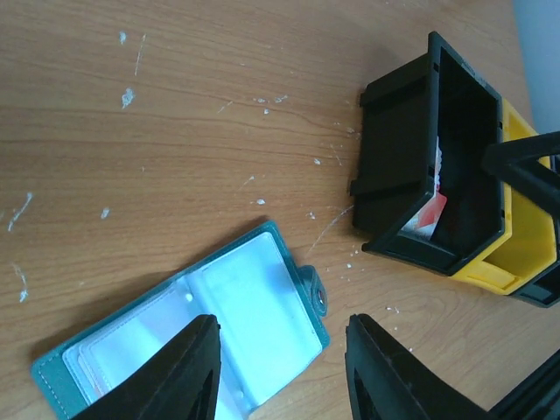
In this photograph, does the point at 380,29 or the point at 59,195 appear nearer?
the point at 59,195

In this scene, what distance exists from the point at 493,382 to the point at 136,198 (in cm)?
45.4

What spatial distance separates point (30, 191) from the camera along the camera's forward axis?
170 mm

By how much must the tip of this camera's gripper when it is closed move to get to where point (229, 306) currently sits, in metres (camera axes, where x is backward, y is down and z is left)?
(-0.116, 0.024, 0.031)

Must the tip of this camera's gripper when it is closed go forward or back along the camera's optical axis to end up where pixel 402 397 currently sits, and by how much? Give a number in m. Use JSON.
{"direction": "back", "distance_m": 0.036}

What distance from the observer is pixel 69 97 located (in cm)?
18.6

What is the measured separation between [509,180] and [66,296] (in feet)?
0.85

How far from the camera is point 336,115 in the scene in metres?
0.31

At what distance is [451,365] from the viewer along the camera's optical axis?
1.187 feet

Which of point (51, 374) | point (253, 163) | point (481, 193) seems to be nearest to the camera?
point (51, 374)

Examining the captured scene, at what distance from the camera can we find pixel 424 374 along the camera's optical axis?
61mm

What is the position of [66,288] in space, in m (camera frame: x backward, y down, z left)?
(-0.173, 0.040, 0.108)

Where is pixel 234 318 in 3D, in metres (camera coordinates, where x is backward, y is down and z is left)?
(-0.212, 0.067, 0.026)

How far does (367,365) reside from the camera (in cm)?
7.9

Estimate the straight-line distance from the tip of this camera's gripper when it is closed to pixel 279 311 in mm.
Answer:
137

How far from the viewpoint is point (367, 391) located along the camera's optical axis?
0.267 ft

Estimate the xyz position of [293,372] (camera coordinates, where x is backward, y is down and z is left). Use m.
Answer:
(-0.229, 0.108, -0.011)

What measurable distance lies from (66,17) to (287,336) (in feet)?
0.77

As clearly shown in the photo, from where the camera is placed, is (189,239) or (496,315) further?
(496,315)

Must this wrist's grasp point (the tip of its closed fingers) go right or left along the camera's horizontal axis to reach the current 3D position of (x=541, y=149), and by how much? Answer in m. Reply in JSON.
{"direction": "right", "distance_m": 0.144}

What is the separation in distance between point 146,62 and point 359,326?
0.670 feet

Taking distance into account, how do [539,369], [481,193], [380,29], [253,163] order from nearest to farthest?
1. [253,163]
2. [481,193]
3. [380,29]
4. [539,369]

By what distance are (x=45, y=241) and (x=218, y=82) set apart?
0.15 m

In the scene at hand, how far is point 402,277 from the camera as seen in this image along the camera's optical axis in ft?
1.09

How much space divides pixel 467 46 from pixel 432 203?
12.06 inches

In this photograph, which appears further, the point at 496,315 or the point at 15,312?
the point at 496,315

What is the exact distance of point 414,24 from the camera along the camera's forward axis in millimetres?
410
